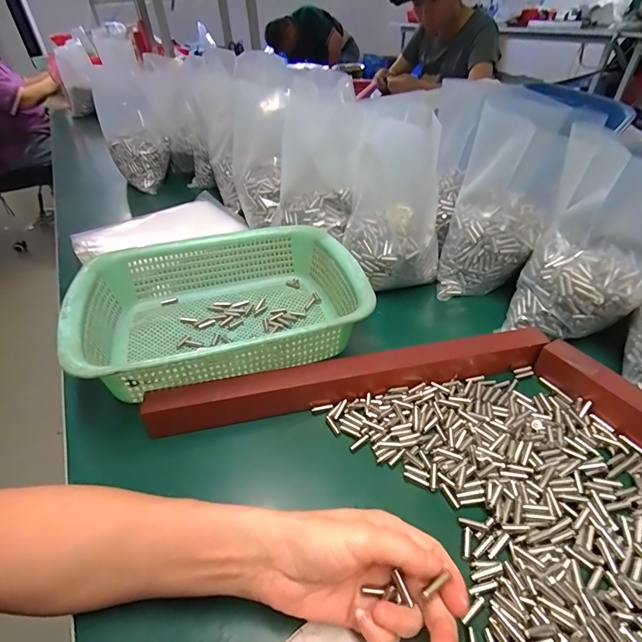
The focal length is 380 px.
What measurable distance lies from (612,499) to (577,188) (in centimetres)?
29.5

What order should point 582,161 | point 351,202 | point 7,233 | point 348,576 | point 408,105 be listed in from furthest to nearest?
point 7,233, point 351,202, point 408,105, point 582,161, point 348,576

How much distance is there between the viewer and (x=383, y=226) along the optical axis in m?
0.492

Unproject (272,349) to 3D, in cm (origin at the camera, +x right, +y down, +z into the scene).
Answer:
(-4.6, 2.8, 36.8)

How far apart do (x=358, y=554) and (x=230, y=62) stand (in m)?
0.925

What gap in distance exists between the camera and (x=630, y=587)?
249 mm

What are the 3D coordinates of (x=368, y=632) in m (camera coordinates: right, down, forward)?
(0.026, 0.172, 0.210)

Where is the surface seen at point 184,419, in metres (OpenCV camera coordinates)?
(-0.123, 0.089, 0.344)

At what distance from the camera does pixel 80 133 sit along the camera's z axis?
1420 mm

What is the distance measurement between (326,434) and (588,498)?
21.1 cm

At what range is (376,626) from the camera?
0.212 metres

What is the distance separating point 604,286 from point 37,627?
0.685 m

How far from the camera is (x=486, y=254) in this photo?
0.474 m

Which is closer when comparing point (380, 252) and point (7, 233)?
point (380, 252)

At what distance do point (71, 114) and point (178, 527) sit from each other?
1591mm

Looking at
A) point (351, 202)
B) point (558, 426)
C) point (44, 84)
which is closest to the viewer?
point (558, 426)

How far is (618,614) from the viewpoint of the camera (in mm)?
237

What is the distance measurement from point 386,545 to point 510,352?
0.880 ft

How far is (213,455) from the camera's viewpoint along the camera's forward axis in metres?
0.338

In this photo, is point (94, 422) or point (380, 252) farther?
point (380, 252)

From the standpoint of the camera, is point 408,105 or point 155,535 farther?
point 408,105

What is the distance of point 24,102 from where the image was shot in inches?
62.15

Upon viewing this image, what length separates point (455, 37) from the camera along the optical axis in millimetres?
1256
